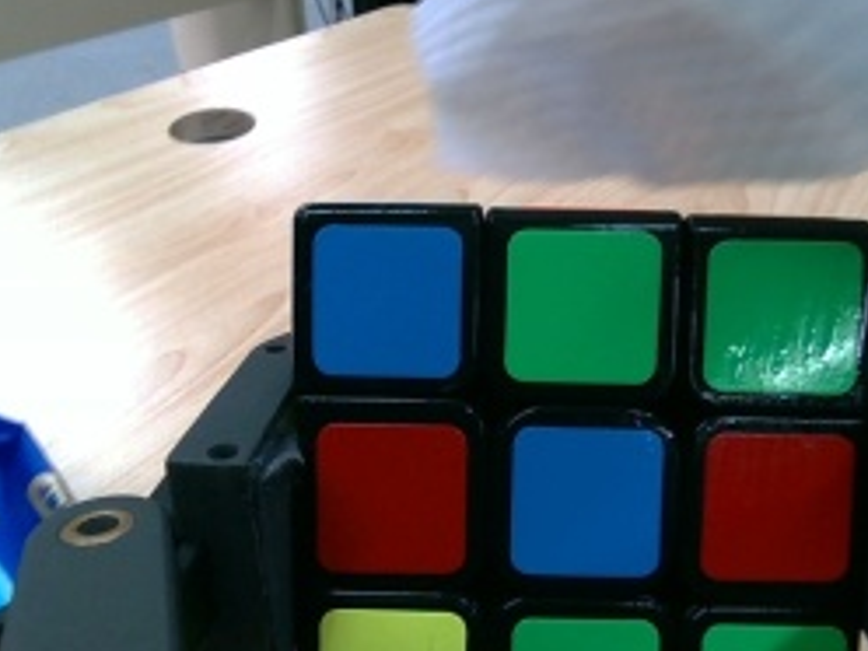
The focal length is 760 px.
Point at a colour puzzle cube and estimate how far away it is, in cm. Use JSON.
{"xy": [579, 372], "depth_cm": 8.4}
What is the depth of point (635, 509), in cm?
8.4
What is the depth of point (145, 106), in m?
0.46
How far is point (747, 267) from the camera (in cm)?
8.2
